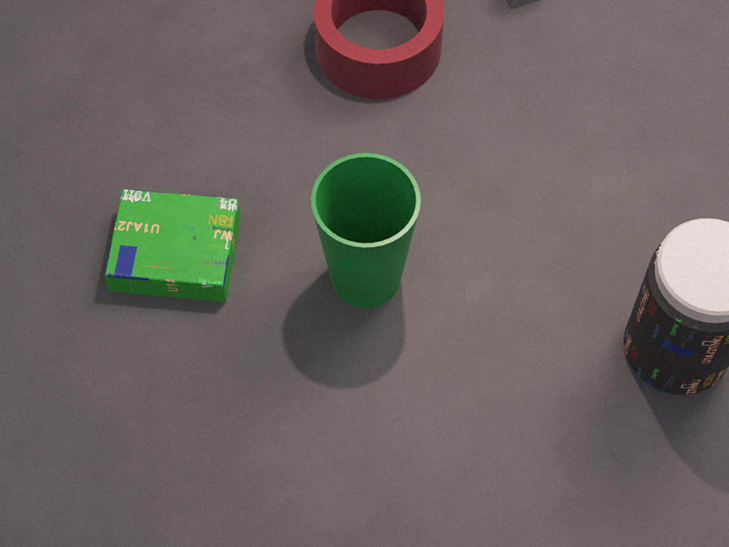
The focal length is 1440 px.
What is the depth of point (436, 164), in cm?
112.4
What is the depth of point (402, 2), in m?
1.177
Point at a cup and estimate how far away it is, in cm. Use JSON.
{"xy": [366, 216], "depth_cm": 105.2}
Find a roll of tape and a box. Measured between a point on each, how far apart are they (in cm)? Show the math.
Roll of tape: at (379, 65), depth ≈ 111.3 cm
Box: at (173, 245), depth ≈ 106.0 cm
Difference in the image plane ≈ 20.7 cm
Depth difference = 111.3 − 106.0 = 5.3 cm
Total distance = √(difference in the image plane² + depth difference²) = √(20.7² + 5.3²) = 21.4 cm
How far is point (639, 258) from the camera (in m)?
1.085
